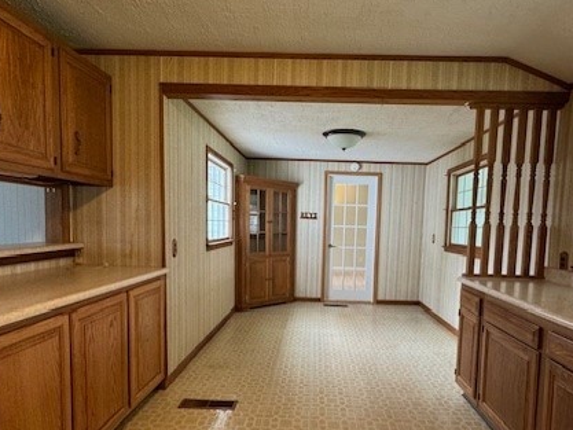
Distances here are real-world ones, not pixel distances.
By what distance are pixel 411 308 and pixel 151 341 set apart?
4261 millimetres

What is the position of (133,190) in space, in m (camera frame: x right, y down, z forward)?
(-1.10, -0.16, 2.80)

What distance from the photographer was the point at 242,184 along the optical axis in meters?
5.25

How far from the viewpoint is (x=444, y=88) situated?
103 inches

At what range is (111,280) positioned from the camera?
212 centimetres

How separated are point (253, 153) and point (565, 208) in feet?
13.6

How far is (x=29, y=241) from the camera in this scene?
248 centimetres

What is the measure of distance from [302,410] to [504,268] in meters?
2.08

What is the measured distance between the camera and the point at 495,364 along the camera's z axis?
6.92ft

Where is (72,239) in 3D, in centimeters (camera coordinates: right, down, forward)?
(-154, 20, 278)

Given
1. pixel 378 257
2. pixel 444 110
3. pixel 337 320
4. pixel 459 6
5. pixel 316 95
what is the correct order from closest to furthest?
1. pixel 459 6
2. pixel 316 95
3. pixel 444 110
4. pixel 337 320
5. pixel 378 257

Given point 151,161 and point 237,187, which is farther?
point 237,187

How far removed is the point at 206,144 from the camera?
12.9ft

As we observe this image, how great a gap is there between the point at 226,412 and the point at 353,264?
401 centimetres

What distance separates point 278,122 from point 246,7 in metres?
1.83

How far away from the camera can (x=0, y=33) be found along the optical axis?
6.14 feet

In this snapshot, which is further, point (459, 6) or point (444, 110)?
point (444, 110)

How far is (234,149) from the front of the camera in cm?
530

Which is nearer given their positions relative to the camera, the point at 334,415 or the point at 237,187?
the point at 334,415

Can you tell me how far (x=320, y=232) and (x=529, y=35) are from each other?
4.14 m

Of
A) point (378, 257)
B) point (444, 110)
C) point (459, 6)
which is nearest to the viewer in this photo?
point (459, 6)

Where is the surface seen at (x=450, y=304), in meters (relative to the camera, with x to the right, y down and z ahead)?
(2.06, 1.14, 4.41)

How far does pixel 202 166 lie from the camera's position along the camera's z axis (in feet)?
12.5
